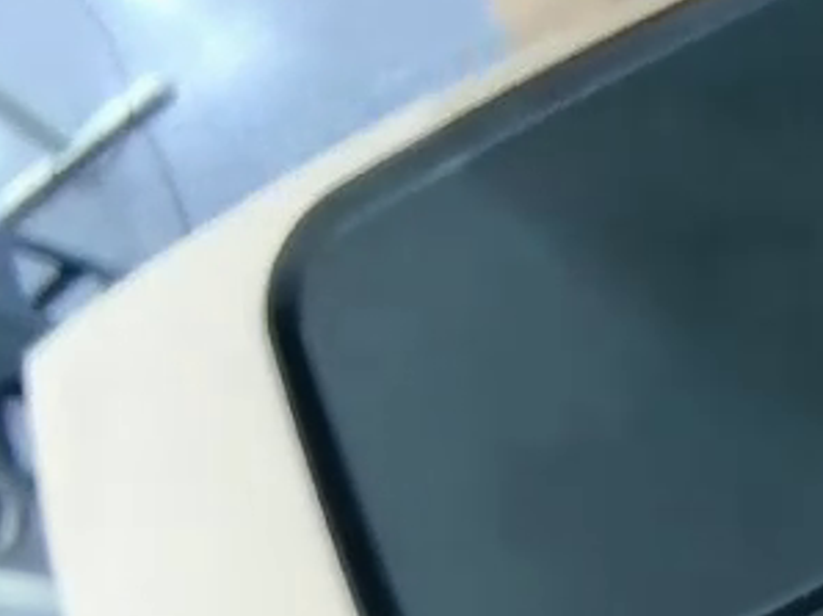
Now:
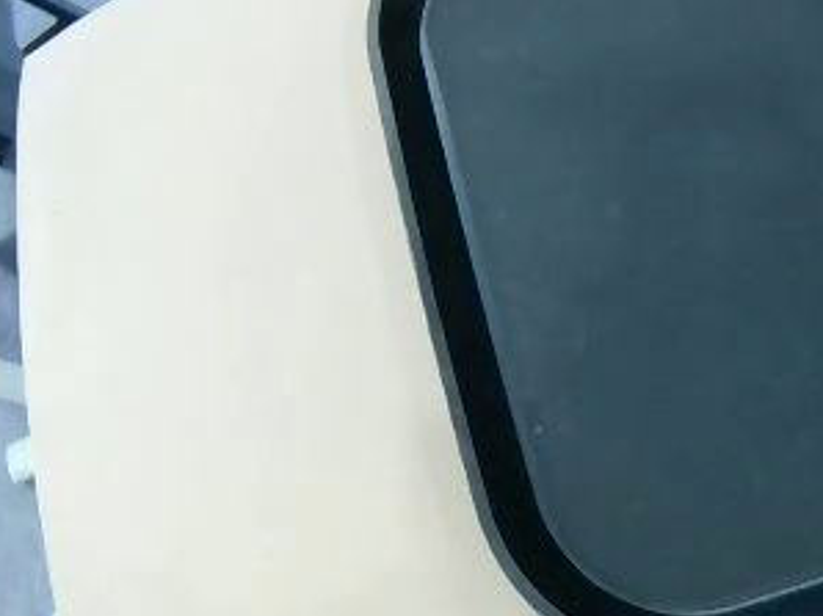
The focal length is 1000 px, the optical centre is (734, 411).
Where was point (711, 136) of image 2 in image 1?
[504, 374]
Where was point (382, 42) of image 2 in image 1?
[272, 337]
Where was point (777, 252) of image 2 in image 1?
[556, 454]
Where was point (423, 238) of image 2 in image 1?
[317, 477]
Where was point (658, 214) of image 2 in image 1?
[473, 437]
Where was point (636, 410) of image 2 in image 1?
[472, 581]
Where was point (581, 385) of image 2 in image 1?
[434, 567]
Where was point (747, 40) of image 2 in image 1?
[523, 295]
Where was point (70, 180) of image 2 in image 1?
[76, 451]
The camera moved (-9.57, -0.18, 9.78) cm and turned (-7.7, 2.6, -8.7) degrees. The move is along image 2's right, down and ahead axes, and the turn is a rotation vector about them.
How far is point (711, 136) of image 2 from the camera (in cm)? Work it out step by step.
Same point in image 1: (504, 374)
Lens distortion: small
Corrected for the turn = (504, 374) rotated by (7.7, -2.6, 8.7) degrees = (470, 198)
Disparity in x = 470 − 711 = -241 px
Pixels from centre = 470 − 734 = -264 px
Depth = (focal length × move right − pixels from centre × move ahead) ÷ disparity = (1000 × (-9.57) − (-264) × 9.78) ÷ (-241) = (-9570 − (-2581.92)) ÷ (-241) = -6988.08 ÷ (-241) = 29.0 cm
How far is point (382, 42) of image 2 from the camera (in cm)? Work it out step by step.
Same point in image 1: (272, 337)
Lens distortion: too large to triangulate
Depth ≈ 28.8 cm
